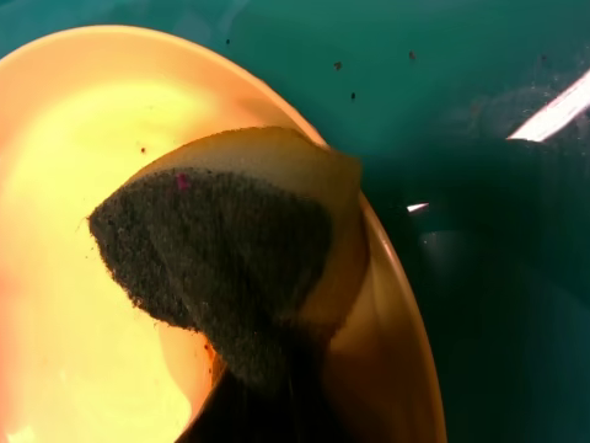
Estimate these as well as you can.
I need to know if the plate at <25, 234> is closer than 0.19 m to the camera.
yep

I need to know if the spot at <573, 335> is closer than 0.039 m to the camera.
nope

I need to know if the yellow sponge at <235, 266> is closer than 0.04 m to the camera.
nope

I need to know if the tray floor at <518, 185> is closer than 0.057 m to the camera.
nope

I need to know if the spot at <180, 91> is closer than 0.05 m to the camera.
nope

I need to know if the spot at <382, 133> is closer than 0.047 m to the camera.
nope

